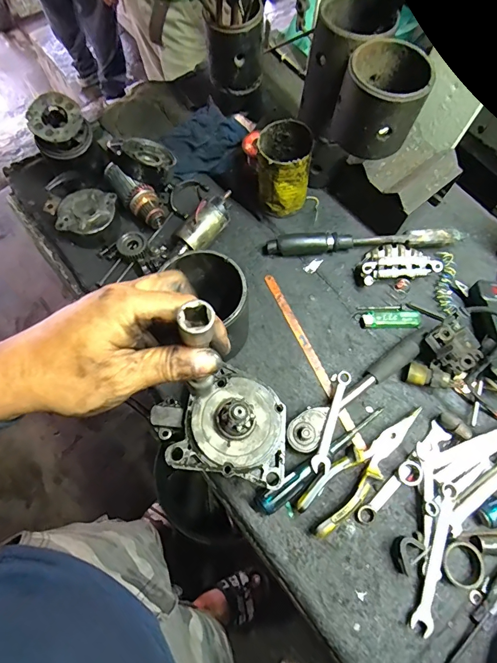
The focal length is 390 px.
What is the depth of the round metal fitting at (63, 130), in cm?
53.9
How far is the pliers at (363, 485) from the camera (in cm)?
46.5
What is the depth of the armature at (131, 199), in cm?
58.1
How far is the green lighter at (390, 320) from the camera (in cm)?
53.8
